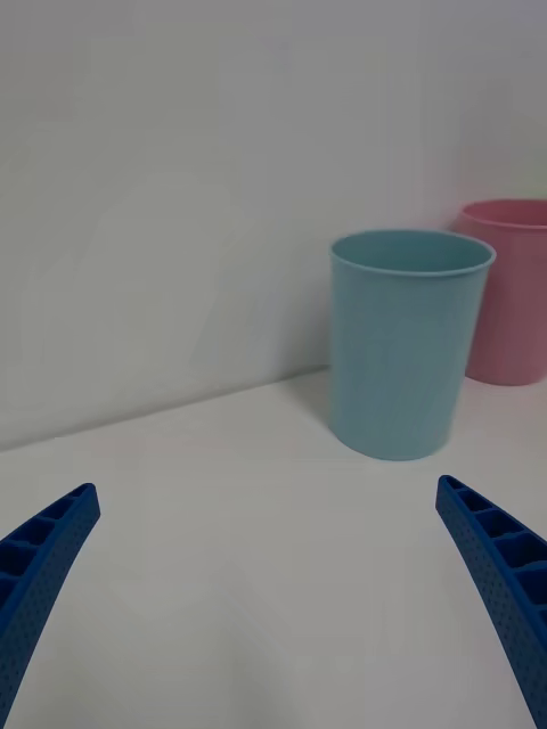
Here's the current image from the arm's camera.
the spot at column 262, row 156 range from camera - 20 in
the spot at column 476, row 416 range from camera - 22 in
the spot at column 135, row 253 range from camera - 20 in
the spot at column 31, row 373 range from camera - 21 in
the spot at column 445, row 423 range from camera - 20 in
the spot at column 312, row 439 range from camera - 21 in
